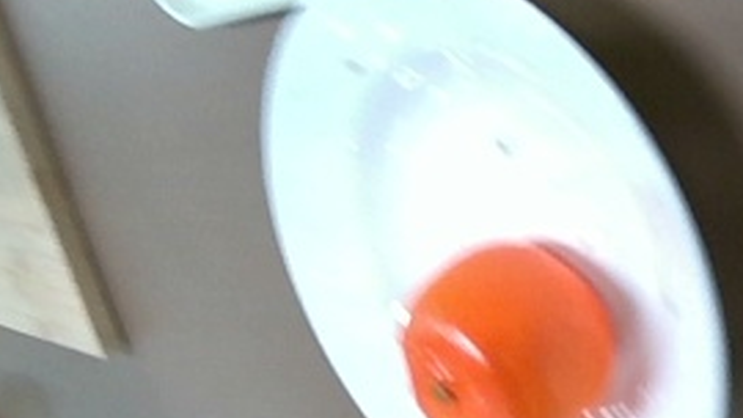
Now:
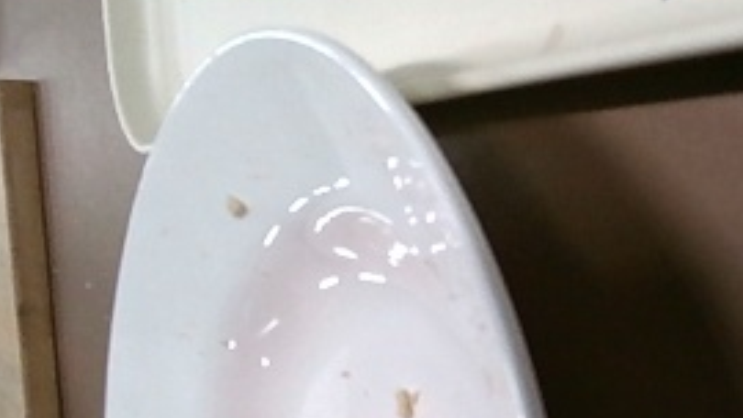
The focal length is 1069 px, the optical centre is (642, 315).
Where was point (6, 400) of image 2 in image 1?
[29, 254]
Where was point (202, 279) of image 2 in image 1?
[305, 100]
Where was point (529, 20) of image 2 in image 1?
out of view
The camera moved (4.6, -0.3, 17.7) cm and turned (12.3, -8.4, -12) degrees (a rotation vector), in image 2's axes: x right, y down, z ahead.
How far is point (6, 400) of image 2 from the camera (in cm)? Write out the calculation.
In image 1: (29, 254)
Lens distortion: small
With the camera's turn undone = (29, 254) rotated by (-12.3, 8.4, 12) degrees = (223, 377)
Parallax in x = 223 - 6 = 217 px
Pixels from centre = 223 - 642 = -419 px
Depth = (focal length · move right - pixels from centre · move ahead) / parallax = (1069 · 4.6 - (-419) · 17.7) / 217 = (4917.4 - (-7416.3)) / 217 = 12333.7 / 217 = 56.8 cm
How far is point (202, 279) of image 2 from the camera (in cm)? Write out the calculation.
In image 1: (305, 100)
Lens distortion: small
With the camera's turn undone = (305, 100) rotated by (-12.3, 8.4, 12) degrees = (502, 289)
Parallax in x = 502 - 202 = 300 px
Pixels from centre = 502 - 642 = -140 px
Depth = (focal length · move right - pixels from centre · move ahead) / parallax = (1069 · 4.6 - (-140) · 17.7) / 300 = (4917.4 - (-2478)) / 300 = 7395.4 / 300 = 24.7 cm
